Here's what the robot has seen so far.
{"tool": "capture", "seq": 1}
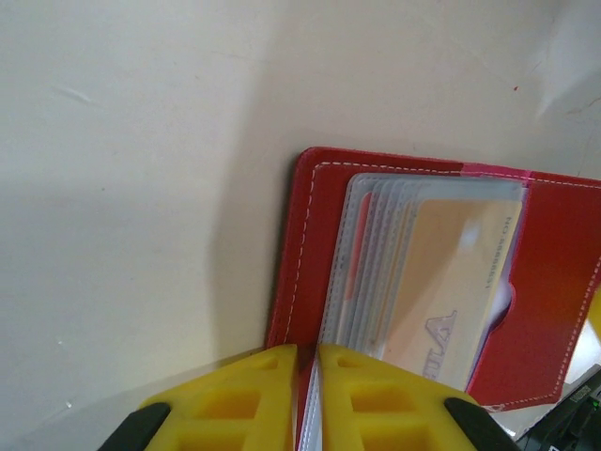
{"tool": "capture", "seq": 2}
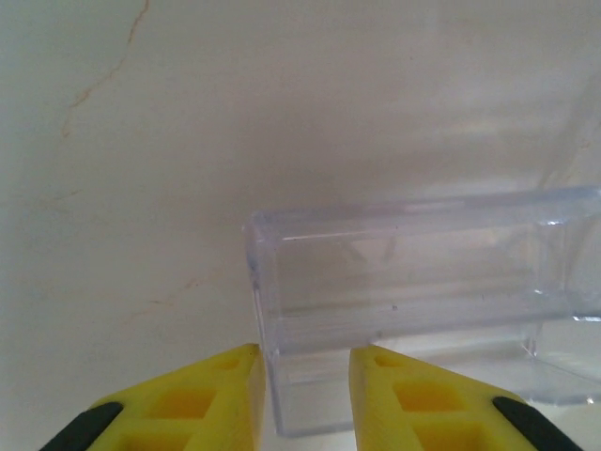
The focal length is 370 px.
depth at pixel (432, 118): 12.5 centimetres
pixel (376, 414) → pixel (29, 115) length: 13.3 centimetres
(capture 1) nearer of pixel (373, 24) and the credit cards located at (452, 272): Pixel (373, 24)
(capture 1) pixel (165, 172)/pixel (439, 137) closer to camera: Pixel (165, 172)
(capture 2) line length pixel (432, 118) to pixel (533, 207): 5.2 centimetres
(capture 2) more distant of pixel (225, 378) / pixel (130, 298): Pixel (130, 298)
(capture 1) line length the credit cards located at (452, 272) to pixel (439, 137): 3.8 centimetres
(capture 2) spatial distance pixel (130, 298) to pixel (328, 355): 7.6 centimetres
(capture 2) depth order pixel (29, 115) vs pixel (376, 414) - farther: Pixel (29, 115)
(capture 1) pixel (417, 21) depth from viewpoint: 8.7 centimetres
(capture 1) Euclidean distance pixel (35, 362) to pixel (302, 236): 5.2 centimetres
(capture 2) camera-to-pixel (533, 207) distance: 13.5 centimetres
